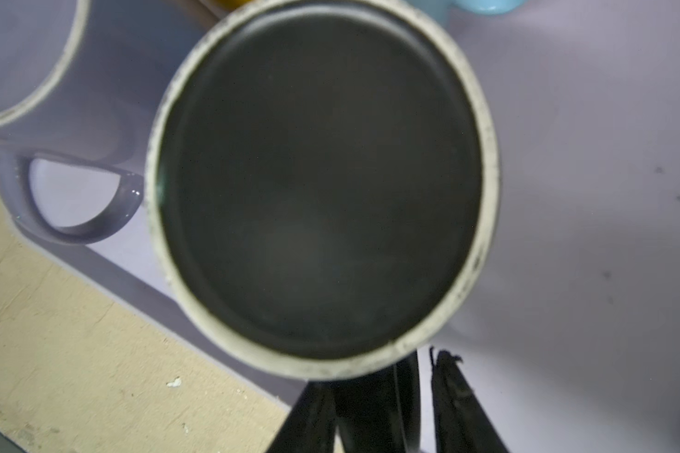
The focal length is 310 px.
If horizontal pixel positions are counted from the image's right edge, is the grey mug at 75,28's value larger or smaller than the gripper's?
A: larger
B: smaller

A

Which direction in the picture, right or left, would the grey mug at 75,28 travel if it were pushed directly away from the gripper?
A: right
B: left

B

